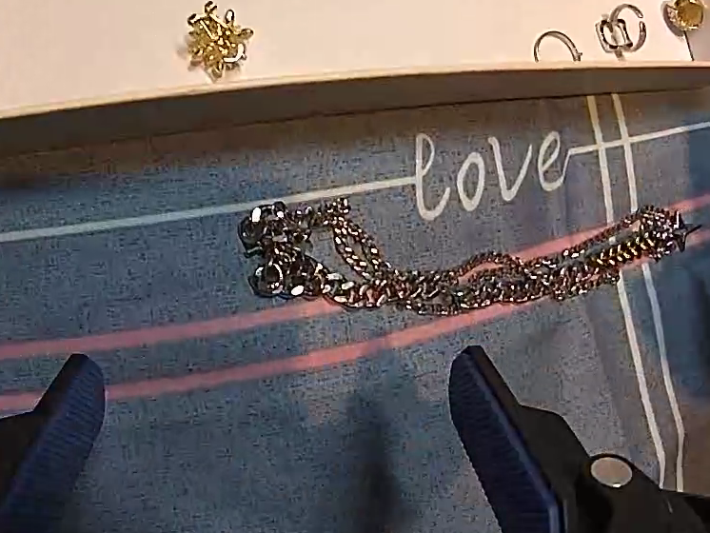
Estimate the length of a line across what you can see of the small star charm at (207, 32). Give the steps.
Physical span ~ 2.0 cm
Edge pixels: (191, 15), (238, 65)
Span in the image = sqrt((238 - 191)**2 + (65 - 15)**2) = 69 px
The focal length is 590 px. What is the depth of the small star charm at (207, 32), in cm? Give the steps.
Distance from the camera = focal length * physical span / span in the image = 590 * 2.0 / 69 = 17.1 cm
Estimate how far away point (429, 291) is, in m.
0.164
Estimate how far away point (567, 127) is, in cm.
18.5
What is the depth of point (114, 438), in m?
0.142
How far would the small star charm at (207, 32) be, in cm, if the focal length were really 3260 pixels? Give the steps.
Distance from the camera = focal length * physical span / span in the image = 3260 * 2.0 / 69 = 94.5 cm
